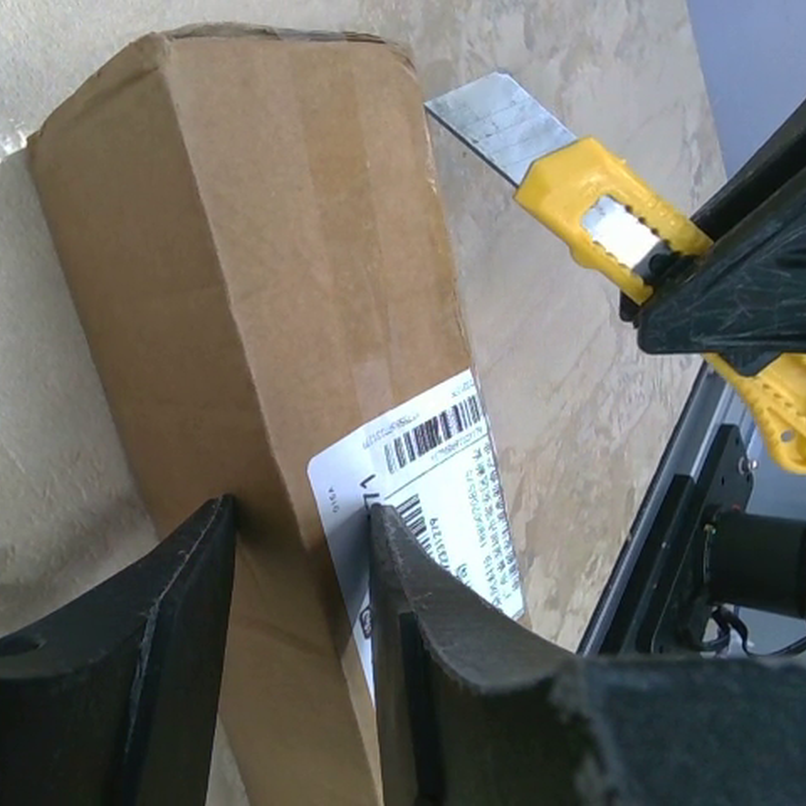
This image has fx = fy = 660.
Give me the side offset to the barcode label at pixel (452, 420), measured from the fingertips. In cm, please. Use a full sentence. The lateral offset of the barcode label at pixel (452, 420) from the gripper fingertips is 4 cm right.
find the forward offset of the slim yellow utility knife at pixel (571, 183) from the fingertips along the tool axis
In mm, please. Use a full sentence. For the fingertips to be even with the slim yellow utility knife at pixel (571, 183), the arm must advance 68 mm.
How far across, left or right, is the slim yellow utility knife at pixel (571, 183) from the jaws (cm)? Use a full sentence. To be in line with the slim yellow utility knife at pixel (571, 183), the fingertips should slide 7 cm right.
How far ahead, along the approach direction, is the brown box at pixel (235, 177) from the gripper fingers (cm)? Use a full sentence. Looking down the gripper's axis, the fingertips are behind the brown box at pixel (235, 177) by 3 cm.
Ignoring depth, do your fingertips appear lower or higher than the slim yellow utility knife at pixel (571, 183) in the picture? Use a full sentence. The fingertips are lower in the picture.
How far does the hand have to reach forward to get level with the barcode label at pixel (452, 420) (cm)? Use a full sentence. Counting only the direction the gripper points, the barcode label at pixel (452, 420) is ahead of the jaw tips by 3 cm.
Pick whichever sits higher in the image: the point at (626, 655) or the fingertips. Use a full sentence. The fingertips are higher in the image.
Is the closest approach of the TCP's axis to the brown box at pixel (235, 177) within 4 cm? no
